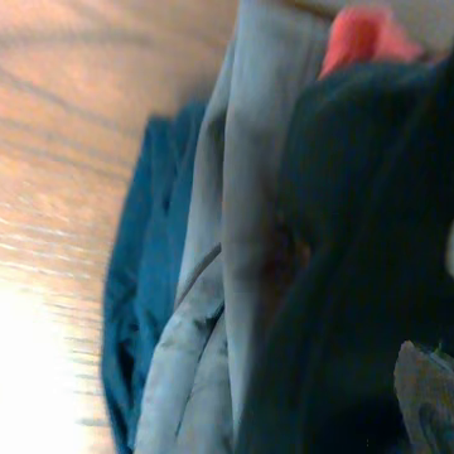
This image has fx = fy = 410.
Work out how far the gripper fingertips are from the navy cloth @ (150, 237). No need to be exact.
13 cm in a straight line.
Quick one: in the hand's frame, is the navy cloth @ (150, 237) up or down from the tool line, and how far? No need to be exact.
Shift 3 cm down.
